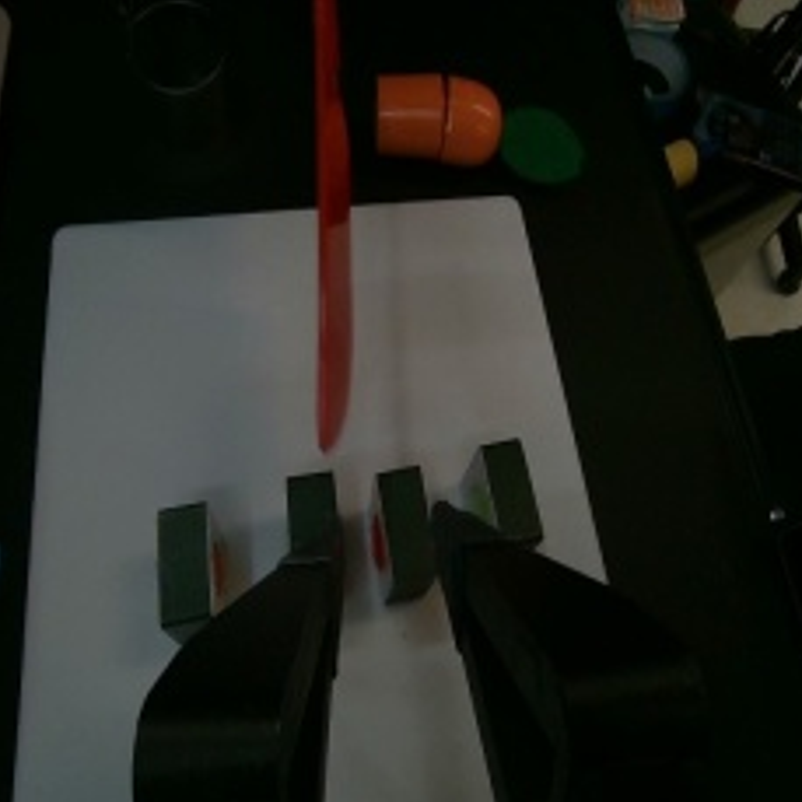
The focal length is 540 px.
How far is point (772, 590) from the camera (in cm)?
25.7
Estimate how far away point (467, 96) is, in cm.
29.4
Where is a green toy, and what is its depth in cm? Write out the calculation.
Pixel: (551, 145)
Edges: (538, 179), (549, 110)
Apparent span = √((549 - 538)² + (179 - 110)²) = 70 px
Actual span ≈ 4.0 cm
Depth = focal length × actual span / apparent span = 540 × 4.0 / 70 = 30.9 cm
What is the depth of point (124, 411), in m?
0.256
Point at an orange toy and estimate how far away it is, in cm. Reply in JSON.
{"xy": [439, 113], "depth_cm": 29.1}
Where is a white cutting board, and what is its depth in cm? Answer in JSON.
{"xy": [141, 383], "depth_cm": 26.0}
